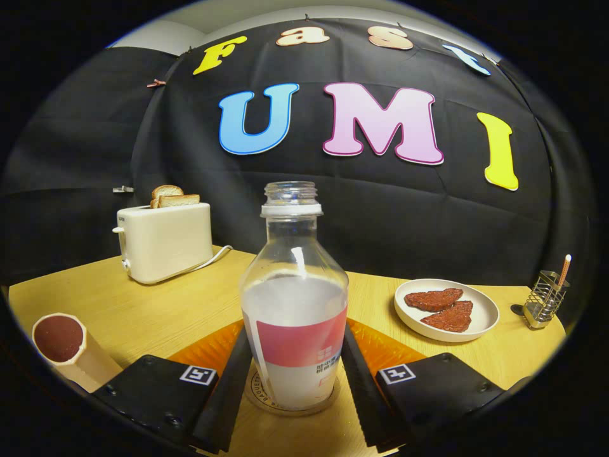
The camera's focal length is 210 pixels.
At which pixel can you see a small white square tag, and how far away, in cm?
x=198, y=374, 5.8 cm

Can you tell how far the bottle is from the camera? Measure in cm. Leave out the unit.
9.0

Quick one: depth of the point at x=445, y=114? Measure in cm. Leave out the unit.
42.1

How much more distant from the viewpoint is the point at x=200, y=207 than the point at x=298, y=184? Measure in cm. Leave out the unit.
35.4

